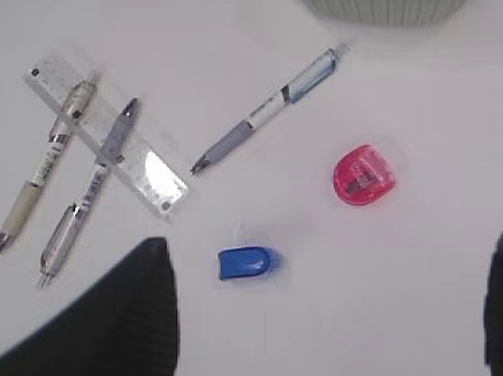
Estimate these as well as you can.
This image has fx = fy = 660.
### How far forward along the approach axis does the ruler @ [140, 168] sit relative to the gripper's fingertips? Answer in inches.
13.2 inches

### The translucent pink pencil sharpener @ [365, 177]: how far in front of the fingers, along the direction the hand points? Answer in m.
0.302 metres

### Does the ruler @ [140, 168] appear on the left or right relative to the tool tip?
left

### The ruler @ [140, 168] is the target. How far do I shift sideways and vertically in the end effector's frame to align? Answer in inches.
left by 5.2 inches, down by 6.5 inches

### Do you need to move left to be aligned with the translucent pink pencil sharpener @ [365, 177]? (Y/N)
N

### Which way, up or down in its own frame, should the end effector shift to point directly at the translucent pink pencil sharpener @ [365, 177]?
down

